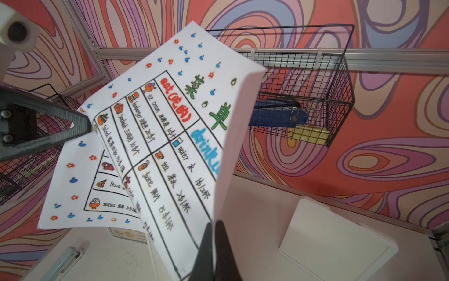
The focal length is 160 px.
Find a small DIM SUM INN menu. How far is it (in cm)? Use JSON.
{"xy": [169, 116], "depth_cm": 15.3}
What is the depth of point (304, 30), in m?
0.348
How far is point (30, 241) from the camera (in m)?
0.563
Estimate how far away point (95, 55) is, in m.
0.614
